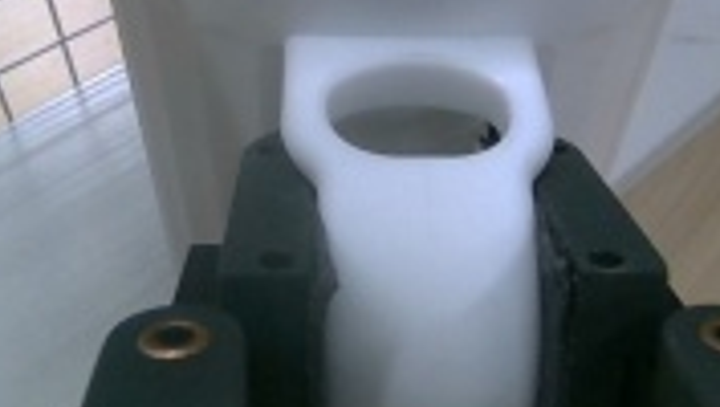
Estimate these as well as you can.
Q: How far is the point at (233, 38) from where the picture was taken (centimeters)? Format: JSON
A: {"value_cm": 11.1}
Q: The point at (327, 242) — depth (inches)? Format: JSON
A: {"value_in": 3.3}
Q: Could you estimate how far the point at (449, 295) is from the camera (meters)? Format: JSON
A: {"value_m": 0.081}
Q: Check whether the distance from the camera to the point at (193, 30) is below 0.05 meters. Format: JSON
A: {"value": false}
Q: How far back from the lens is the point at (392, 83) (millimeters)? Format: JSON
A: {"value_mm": 104}
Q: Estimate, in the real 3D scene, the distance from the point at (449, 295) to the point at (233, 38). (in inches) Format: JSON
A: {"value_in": 1.9}
